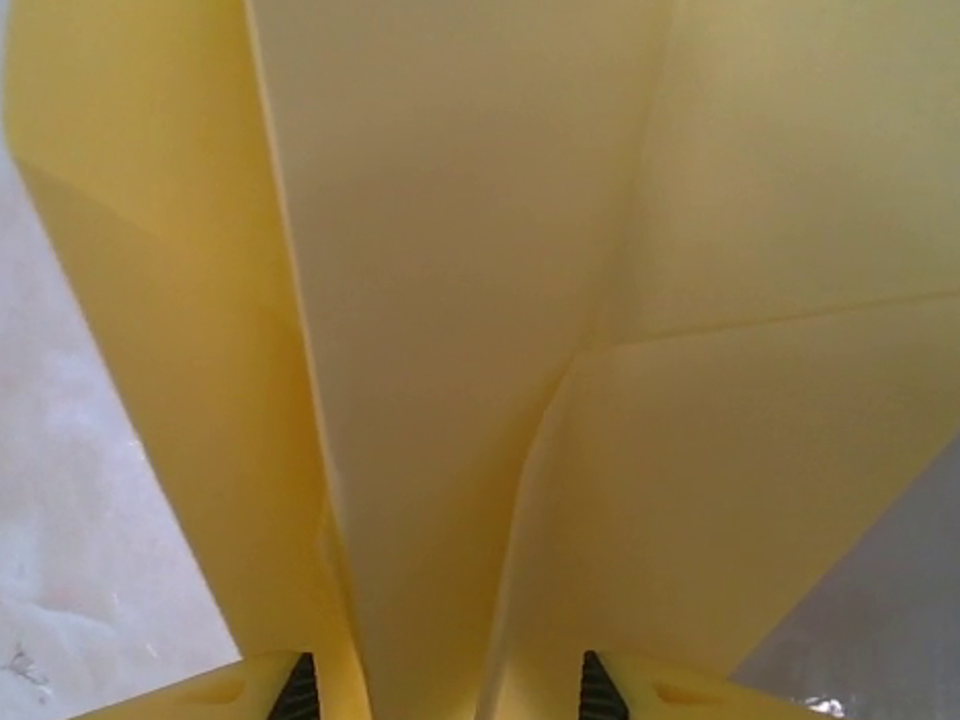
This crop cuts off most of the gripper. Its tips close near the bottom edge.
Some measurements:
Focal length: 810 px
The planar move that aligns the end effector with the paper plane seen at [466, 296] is 2 mm right and 37 mm up.
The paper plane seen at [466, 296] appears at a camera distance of 106 mm.
